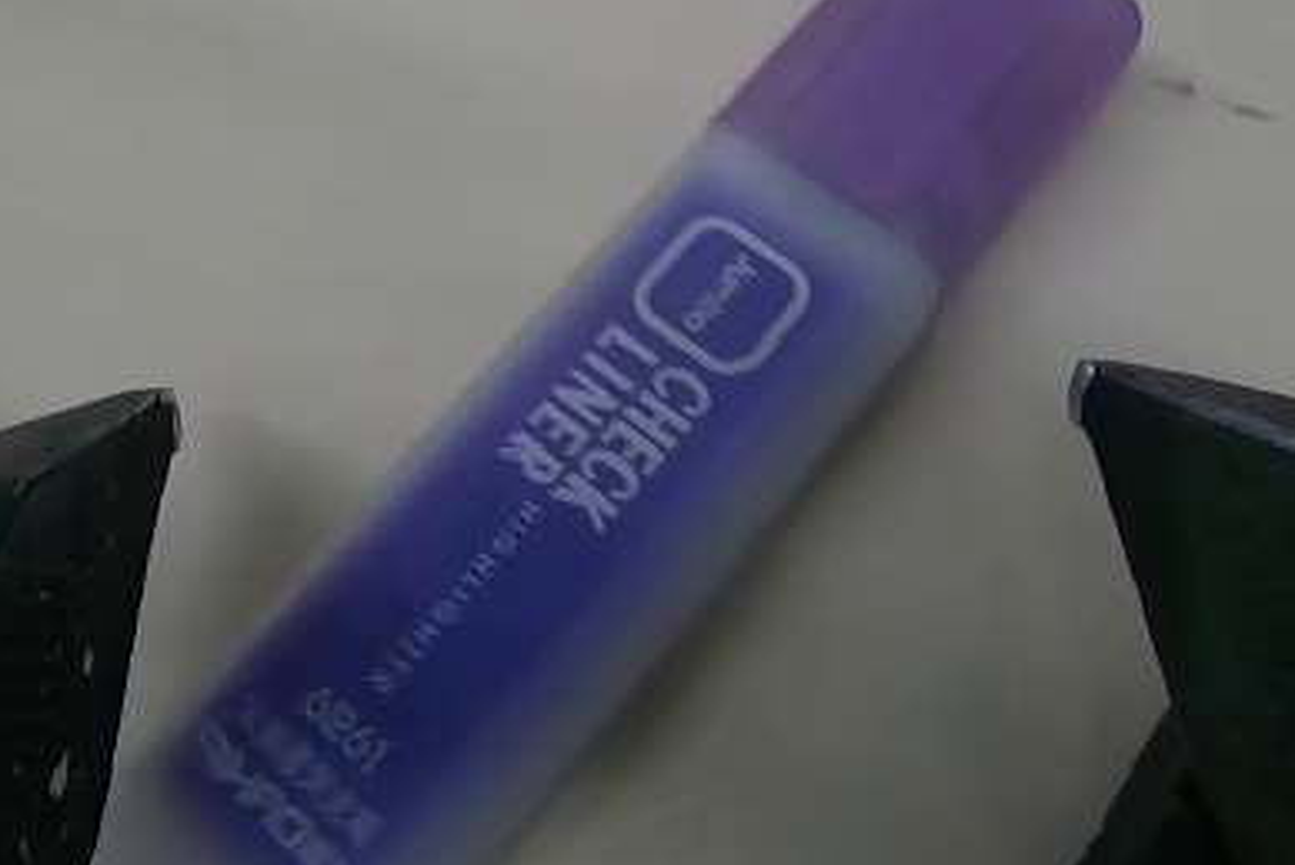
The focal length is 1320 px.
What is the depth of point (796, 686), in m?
0.105
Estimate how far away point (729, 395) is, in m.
0.103
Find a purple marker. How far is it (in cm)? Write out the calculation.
Location: (605, 539)
Edge pixels: (487, 373), (730, 572)
Apparent span = √((730 - 487)² + (572 - 373)²) = 314 px
Real span ≈ 2.5 cm
Distance from the camera = focal length · real span / apparent span = 1320 · 2.5 / 314 = 10.5 cm
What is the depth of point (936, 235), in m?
0.110
